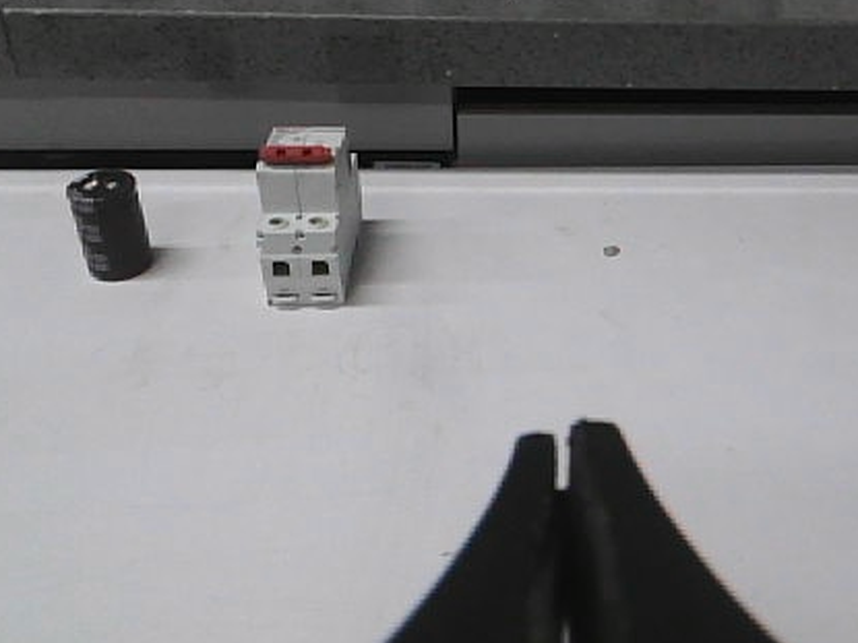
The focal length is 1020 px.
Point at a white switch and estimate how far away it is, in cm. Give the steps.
Position in the image: (307, 218)
Edge pixels: (306, 126), (311, 304)
Apparent size = √((311 − 306)² + (304 − 126)²) = 178 px
Real size ≈ 8.5 cm
Depth = focal length × real size / apparent size = 1020 × 8.5 / 178 = 48.7 cm
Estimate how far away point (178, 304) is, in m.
0.48
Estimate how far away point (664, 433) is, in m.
0.41
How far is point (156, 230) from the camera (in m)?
0.54
